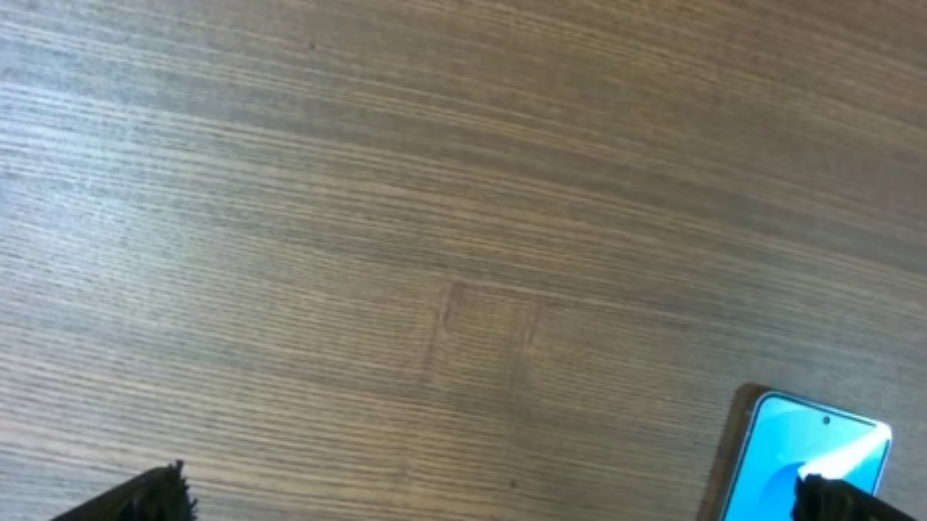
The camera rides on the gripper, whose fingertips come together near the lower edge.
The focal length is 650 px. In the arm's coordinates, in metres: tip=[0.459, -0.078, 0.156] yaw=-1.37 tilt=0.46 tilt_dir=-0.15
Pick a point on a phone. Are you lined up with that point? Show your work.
Phone: pixel (810, 438)
Going straight down, the gripper lands at: (429, 353)
Error right in the image ≈ 0.170 m
Error up in the image ≈ -0.040 m
Image right, in the arm's axes = (cos(yaw), sin(yaw)) = (cos(-1.37), sin(-1.37)) = (0.199, -0.980)
Image up, in the arm's axes = (-sin(yaw), cos(yaw)) = (0.980, 0.199)
Move = error right · image right + error up · image up = 0.170 · (0.199, -0.980) + (-0.040) · (0.980, 0.199) = (-0.005, -0.175) m
Target = tip + move = (0.459, -0.078) + (-0.005, -0.175) = (0.454, -0.253) m
Distance to move = √((-0.005)² + (-0.175)²) = 0.175 m
Lined up (within 0.02 m)? 0.175 ≥ 0.02, so no
